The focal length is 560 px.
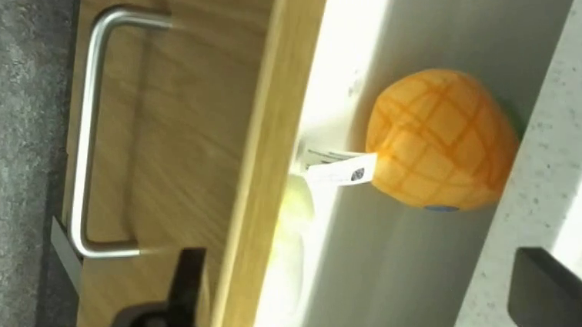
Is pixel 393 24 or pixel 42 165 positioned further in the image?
pixel 42 165

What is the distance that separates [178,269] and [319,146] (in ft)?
0.78

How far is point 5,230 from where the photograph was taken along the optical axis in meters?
0.96

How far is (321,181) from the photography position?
361mm

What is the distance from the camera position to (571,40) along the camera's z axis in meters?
0.24

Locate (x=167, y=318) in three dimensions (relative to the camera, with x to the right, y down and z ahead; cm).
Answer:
(-2.6, 3.2, 11.4)

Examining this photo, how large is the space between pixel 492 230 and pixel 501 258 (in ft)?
0.04

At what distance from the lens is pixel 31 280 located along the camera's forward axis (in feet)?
3.36

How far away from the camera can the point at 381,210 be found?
0.42 metres

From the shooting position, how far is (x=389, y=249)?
434mm

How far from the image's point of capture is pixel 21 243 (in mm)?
989

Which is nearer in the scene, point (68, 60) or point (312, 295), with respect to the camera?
point (312, 295)

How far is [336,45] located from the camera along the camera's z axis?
34.8 centimetres

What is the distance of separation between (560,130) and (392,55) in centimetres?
15.2

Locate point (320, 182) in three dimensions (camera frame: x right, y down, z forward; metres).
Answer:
(0.019, 0.013, 0.365)

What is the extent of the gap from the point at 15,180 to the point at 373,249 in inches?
29.55

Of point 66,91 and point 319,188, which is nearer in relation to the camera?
point 319,188

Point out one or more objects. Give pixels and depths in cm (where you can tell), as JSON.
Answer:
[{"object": "toy pineapple", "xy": [440, 141]}, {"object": "white printed tag", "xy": [342, 170], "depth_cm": 35.3}, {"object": "counter", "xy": [568, 111], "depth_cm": 23.6}]
